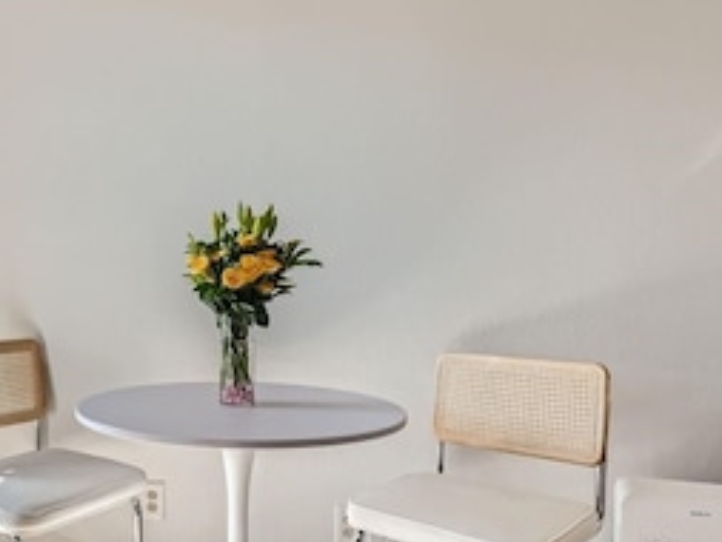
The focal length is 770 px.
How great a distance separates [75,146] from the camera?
2.39 metres

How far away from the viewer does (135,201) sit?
2.40m

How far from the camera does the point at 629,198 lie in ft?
8.35

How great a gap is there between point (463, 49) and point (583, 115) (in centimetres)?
41

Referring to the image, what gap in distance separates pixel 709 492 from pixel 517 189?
38.0 inches

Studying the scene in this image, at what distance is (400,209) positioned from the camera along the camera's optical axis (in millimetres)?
2475

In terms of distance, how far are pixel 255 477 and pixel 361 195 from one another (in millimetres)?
959

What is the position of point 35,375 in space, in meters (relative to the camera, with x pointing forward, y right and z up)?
(2.30, -1.05, -0.34)

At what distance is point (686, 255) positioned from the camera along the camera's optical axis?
2564mm

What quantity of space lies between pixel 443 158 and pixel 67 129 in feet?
3.98

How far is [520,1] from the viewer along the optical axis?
8.22ft

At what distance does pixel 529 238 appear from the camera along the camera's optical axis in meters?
2.52

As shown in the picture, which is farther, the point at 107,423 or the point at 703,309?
the point at 703,309

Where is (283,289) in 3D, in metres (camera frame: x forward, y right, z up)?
(1.96, -0.21, -0.05)

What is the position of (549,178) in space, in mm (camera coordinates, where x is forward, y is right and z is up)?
(2524, 532, 283)

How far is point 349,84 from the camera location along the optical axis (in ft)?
8.07

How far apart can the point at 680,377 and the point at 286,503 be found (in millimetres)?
1237

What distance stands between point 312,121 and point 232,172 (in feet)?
0.98

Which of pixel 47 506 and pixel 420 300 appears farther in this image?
pixel 420 300

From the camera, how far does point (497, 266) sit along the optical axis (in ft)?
8.24

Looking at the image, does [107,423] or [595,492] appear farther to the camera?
[595,492]
